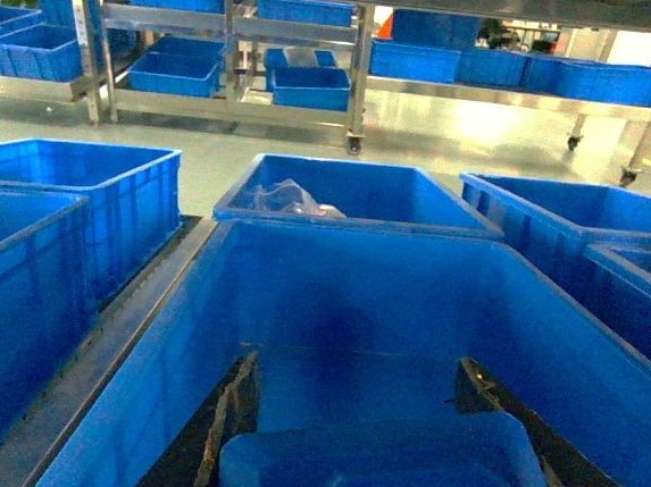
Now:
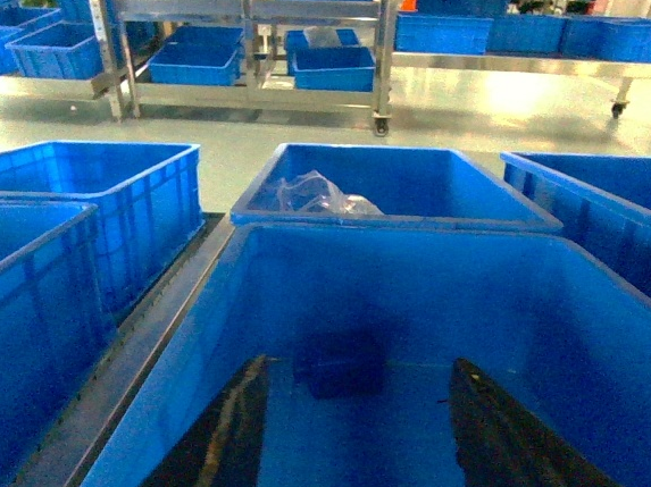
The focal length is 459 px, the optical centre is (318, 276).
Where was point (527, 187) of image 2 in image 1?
[482, 204]
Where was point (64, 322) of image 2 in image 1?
[55, 301]
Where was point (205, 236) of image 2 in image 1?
[182, 237]
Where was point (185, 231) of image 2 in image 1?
[164, 230]
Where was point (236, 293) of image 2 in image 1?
[219, 276]
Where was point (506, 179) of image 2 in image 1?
[463, 197]
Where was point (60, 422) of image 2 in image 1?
[45, 395]
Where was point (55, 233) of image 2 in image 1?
[55, 217]
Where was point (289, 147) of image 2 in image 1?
[266, 157]
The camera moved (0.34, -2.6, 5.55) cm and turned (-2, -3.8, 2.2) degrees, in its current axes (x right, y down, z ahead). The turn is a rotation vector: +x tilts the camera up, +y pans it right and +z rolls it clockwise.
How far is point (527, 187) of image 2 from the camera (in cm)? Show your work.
Match in image 1: (482, 204)
Lens distortion: small
Without the rotation = (482, 204) rotated by (2, 3.8, -2.2) degrees = (515, 178)
Shift in x = 515 - 527 = -12 px
Pixels from centre = 515 - 318 = 197 px
Depth = (focal length × move right - pixels from centre × move ahead) / shift = (459 × 0.34 - 197 × 5.55) / (-12) = (156.06 - 1093.35) / (-12) = -937.29 / (-12) = 78.1 cm
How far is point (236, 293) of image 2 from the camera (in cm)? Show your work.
Match in image 1: (219, 276)
Lens distortion: small
Without the rotation = (219, 276) rotated by (2, 3.8, -2.2) degrees = (250, 263)
Shift in y = 263 - 293 = -30 px
Pixels from centre = 263 - 276 = -13 px
Depth = (focal length × move down - pixels from centre × move ahead) / shift = (459 × (-2.6) - (-13) × 5.55) / (-30) = (-1193.4 - (-72.15)) / (-30) = -1121.25 / (-30) = 37.4 cm
